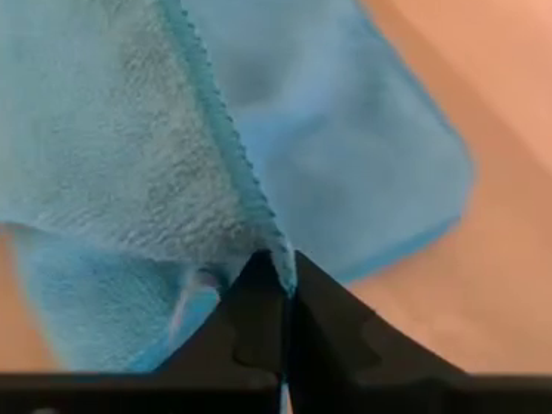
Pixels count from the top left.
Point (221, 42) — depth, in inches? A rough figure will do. The camera is 8 inches from point (221, 42).
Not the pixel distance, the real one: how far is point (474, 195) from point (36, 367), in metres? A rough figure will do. Close to 0.18 metres.
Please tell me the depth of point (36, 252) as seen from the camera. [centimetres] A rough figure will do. The depth is 16 centimetres.
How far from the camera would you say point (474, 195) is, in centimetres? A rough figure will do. About 21 centimetres from the camera.
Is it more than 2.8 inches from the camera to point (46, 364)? yes
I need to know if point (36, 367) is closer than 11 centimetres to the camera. no
